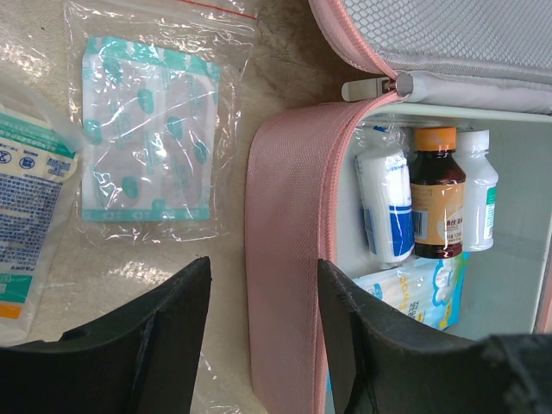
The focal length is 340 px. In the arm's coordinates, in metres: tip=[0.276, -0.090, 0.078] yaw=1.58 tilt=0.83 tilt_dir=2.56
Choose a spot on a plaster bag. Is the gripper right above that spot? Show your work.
Plaster bag: pixel (151, 139)
Where the gripper would land: (210, 232)
Error right in the image ~ -0.033 m
Error up in the image ~ 0.054 m
Image right, in the arm's axes = (cos(yaw), sin(yaw)) = (cos(1.58), sin(1.58)) = (-0.009, 1.000)
Image up, in the arm's axes = (-sin(yaw), cos(yaw)) = (-1.000, -0.009)
Move = error right * image right + error up * image up = -0.033 * (-0.009, 1.000) + 0.054 * (-1.000, -0.009) = (-0.054, -0.033) m
New position = tip + move = (0.276, -0.090) + (-0.054, -0.033) = (0.222, -0.123) m
Length of the move = sqrt((-0.054)**2 + (-0.033)**2) = 0.063 m
Lined up (within 0.02 m)? 0.063 >= 0.02, so no
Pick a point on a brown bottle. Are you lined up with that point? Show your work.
Brown bottle: pixel (437, 203)
Where the gripper would land: (210, 232)
Error right in the image ~ 0.161 m
Error up in the image ~ 0.012 m
Image right, in the arm's axes = (cos(yaw), sin(yaw)) = (cos(1.58), sin(1.58)) = (-0.009, 1.000)
Image up, in the arm's axes = (-sin(yaw), cos(yaw)) = (-1.000, -0.009)
Move = error right * image right + error up * image up = 0.161 * (-0.009, 1.000) + 0.012 * (-1.000, -0.009) = (-0.013, 0.161) m
New position = tip + move = (0.276, -0.090) + (-0.013, 0.161) = (0.263, 0.071) m
Length of the move = sqrt((-0.013)**2 + 0.161**2) = 0.162 m
Lined up (within 0.02 m)? 0.162 >= 0.02, so no
